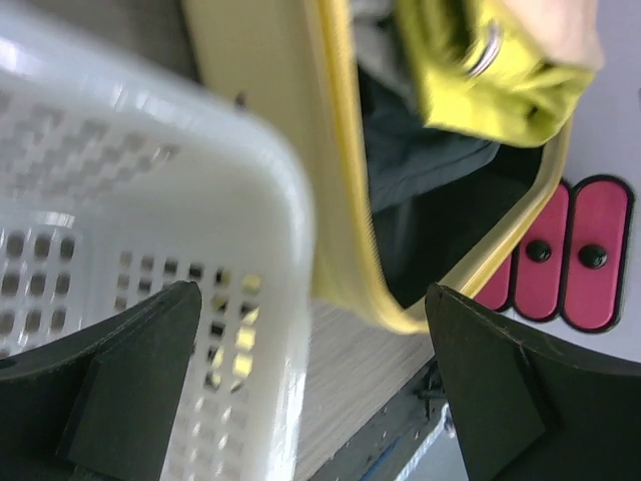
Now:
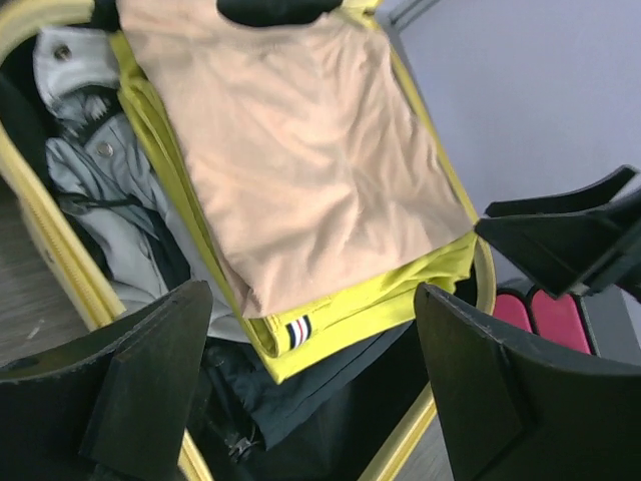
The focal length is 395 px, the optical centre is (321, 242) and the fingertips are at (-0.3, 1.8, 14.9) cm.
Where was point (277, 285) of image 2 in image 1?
out of view
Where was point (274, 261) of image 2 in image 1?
out of view
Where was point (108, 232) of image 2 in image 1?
out of view
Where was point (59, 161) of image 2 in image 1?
out of view
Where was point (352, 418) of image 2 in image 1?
[417, 233]
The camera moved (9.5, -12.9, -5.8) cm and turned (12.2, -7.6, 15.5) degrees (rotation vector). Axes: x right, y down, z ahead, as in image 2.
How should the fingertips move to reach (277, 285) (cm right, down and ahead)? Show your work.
In image 1: out of view, so can't triangulate
Depth by eye ≈ 23.5 cm
Right of the camera = (x − centre x) × depth ÷ focal length = (277 − 321) × 23.5 ÷ 395 = -2.6 cm
Down from the camera = (y − centre y) × depth ÷ focal length = (285 − 242) × 23.5 ÷ 395 = 2.6 cm
From the fingertips = (right, down, depth) − fingertips = (-2.6, 2.6, 23.5) − (-0.3, 1.8, 14.9) = (-2.3, 0.8, 8.6) cm
Is that point where the fingertips would close? no
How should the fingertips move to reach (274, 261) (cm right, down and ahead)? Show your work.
In image 1: out of view, so can't triangulate
Depth by eye ≈ 24.3 cm
Right of the camera = (x − centre x) × depth ÷ focal length = (274 − 321) × 24.3 ÷ 395 = -2.9 cm
Down from the camera = (y − centre y) × depth ÷ focal length = (261 − 242) × 24.3 ÷ 395 = 1.2 cm
From the fingertips = (right, down, depth) − fingertips = (-2.9, 1.2, 24.3) − (-0.3, 1.8, 14.9) = (-2.6, -0.6, 9.4) cm
Is that point where the fingertips would close? no
